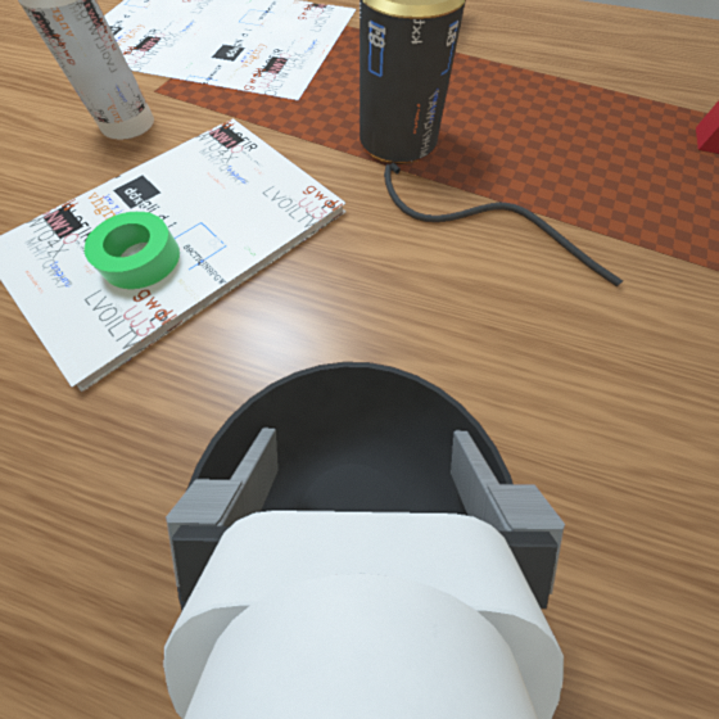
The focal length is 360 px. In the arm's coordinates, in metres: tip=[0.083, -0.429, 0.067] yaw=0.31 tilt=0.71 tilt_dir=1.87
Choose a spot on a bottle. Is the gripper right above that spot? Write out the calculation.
Bottle: at (93, 63)
Going straight down, the gripper lands at: (363, 464)
Error right in the picture ≈ -0.225 m
Error up in the picture ≈ 0.304 m
Picture right, in the arm's axes = (cos(yaw), sin(yaw)) = (cos(0.31), sin(0.31)) = (0.952, 0.305)
Picture up, in the arm's axes = (-sin(yaw), cos(yaw)) = (-0.305, 0.952)
Move = error right × picture right + error up × picture up = -0.225 × (0.952, 0.305) + 0.304 × (-0.305, 0.952) = (-0.307, 0.221) m
Target = tip + move = (0.083, -0.429) + (-0.307, 0.221) = (-0.224, -0.208) m
Distance to move = √((-0.307)² + 0.221²) = 0.378 m
Lined up (within 0.02 m)? 0.378 ≥ 0.02, so no
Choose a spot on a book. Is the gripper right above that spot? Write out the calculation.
Book: at (213, 229)
Going straight down, the gripper lands at: (363, 464)
Error right in the picture ≈ -0.120 m
Error up in the picture ≈ 0.176 m
Picture right, in the arm's axes = (cos(yaw), sin(yaw)) = (cos(0.31), sin(0.31)) = (0.952, 0.305)
Picture up, in the arm's axes = (-sin(yaw), cos(yaw)) = (-0.305, 0.952)
Move = error right × picture right + error up × picture up = -0.120 × (0.952, 0.305) + 0.176 × (-0.305, 0.952) = (-0.168, 0.131) m
Target = tip + move = (0.083, -0.429) + (-0.168, 0.131) = (-0.085, -0.298) m
Distance to move = √((-0.168)² + 0.131²) = 0.213 m
Lined up (within 0.02 m)? 0.213 ≥ 0.02, so no
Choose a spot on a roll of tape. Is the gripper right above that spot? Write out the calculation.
Roll of tape: at (127, 236)
Going straight down, the gripper lands at: (363, 464)
Error right in the picture ≈ -0.177 m
Error up in the picture ≈ 0.159 m
Picture right, in the arm's axes = (cos(yaw), sin(yaw)) = (cos(0.31), sin(0.31)) = (0.952, 0.305)
Picture up, in the arm's axes = (-sin(yaw), cos(yaw)) = (-0.305, 0.952)
Move = error right × picture right + error up × picture up = -0.177 × (0.952, 0.305) + 0.159 × (-0.305, 0.952) = (-0.217, 0.097) m
Target = tip + move = (0.083, -0.429) + (-0.217, 0.097) = (-0.134, -0.332) m
Distance to move = √((-0.217)² + 0.097²) = 0.238 m
Lined up (within 0.02 m)? 0.238 ≥ 0.02, so no
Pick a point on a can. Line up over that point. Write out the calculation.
Can: at (405, 75)
Going straight down, the gripper lands at: (363, 464)
Error right in the picture ≈ 0.026 m
Error up in the picture ≈ 0.266 m
Picture right, in the arm's axes = (cos(yaw), sin(yaw)) = (cos(0.31), sin(0.31)) = (0.952, 0.305)
Picture up, in the arm's axes = (-sin(yaw), cos(yaw)) = (-0.305, 0.952)
Move = error right × picture right + error up × picture up = 0.026 × (0.952, 0.305) + 0.266 × (-0.305, 0.952) = (-0.056, 0.261) m
Target = tip + move = (0.083, -0.429) + (-0.056, 0.261) = (0.027, -0.168) m
Distance to move = √((-0.056)² + 0.261²) = 0.267 m
Lined up before the move (within 0.02 m)? 0.267 ≥ 0.02, so no
